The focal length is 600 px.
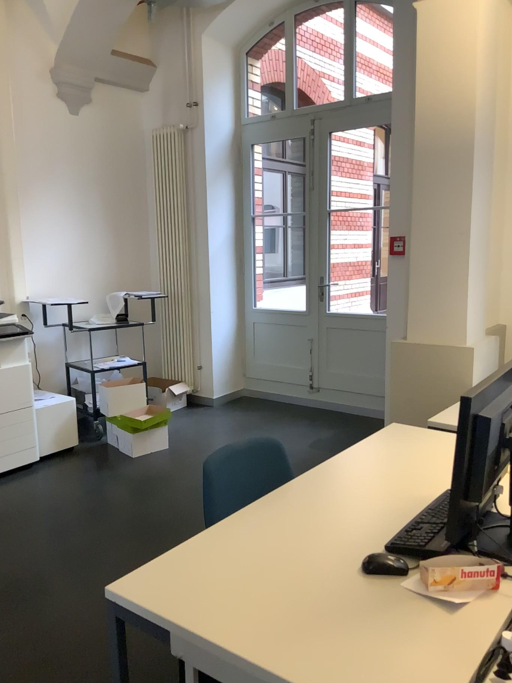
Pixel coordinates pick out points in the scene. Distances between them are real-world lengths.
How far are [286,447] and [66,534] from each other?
6.40ft

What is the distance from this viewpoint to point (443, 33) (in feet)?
10.3

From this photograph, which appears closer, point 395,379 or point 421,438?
point 421,438

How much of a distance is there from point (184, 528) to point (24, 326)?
1.84 m

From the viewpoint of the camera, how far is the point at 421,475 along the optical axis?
2.04m

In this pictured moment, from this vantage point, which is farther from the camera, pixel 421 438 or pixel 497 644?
pixel 421 438

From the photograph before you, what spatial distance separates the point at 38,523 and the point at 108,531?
17.1 inches

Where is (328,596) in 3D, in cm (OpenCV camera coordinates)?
(16, 58, 135)

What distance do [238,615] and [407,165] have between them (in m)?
3.58

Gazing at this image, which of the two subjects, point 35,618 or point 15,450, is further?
point 15,450

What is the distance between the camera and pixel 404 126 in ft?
13.8

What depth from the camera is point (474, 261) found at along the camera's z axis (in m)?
3.40

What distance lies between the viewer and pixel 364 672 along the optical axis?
1111 mm

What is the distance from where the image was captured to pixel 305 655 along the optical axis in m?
1.16

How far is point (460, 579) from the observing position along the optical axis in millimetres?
1382

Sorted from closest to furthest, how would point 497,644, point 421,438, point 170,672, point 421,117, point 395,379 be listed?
1. point 497,644
2. point 170,672
3. point 421,438
4. point 421,117
5. point 395,379

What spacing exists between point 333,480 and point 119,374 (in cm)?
303

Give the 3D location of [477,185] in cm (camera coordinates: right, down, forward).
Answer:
(124, -87, 335)

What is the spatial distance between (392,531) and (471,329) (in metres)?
2.07

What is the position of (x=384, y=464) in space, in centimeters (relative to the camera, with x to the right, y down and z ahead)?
(46, 44, 216)

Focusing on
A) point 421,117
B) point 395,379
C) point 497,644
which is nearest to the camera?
point 497,644

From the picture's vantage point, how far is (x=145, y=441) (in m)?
4.42

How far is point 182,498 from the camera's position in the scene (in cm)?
370
